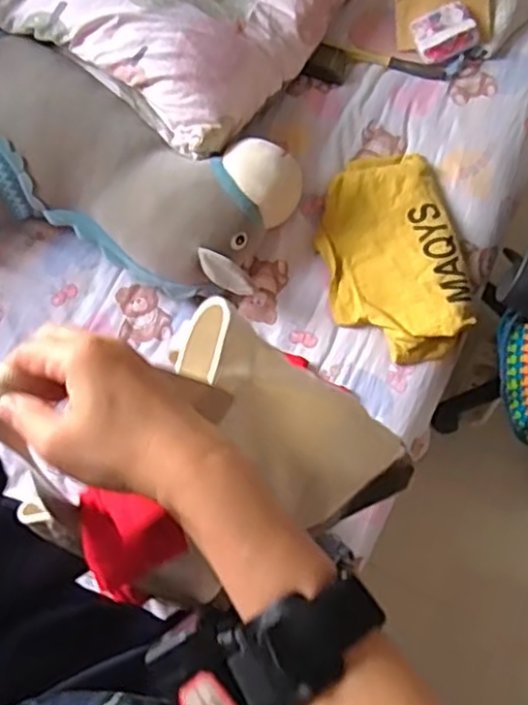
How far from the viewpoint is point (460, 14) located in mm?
1343

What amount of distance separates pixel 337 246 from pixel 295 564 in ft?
3.421

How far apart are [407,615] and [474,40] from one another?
1.375 m

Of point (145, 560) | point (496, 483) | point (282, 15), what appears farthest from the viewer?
point (496, 483)

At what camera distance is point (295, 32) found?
4.226 ft

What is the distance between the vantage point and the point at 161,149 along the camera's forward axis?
119.8 cm

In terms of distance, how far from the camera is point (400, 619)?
187.3 centimetres

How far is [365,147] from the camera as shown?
136.1cm

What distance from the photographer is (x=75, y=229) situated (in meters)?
1.228

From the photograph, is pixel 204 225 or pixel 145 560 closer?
pixel 145 560

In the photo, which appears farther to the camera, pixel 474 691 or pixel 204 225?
pixel 474 691

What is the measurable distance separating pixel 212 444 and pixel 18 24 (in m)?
1.096

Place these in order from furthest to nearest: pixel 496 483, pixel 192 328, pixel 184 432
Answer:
pixel 496 483
pixel 192 328
pixel 184 432

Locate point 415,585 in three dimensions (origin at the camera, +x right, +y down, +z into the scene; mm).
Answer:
(373, 572, 1854)

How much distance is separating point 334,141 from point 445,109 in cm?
23.7

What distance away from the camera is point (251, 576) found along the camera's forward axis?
0.991 ft

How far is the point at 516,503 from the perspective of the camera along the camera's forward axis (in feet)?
5.662

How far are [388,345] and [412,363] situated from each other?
51 millimetres

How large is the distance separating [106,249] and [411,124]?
66.0cm

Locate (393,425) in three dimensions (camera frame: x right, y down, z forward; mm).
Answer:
(223, 121, 1255)

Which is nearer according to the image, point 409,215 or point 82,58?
point 82,58

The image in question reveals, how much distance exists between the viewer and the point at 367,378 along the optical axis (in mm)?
1261

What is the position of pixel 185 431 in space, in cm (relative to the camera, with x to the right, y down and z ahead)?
(-3.7, 3.6, 33.0)
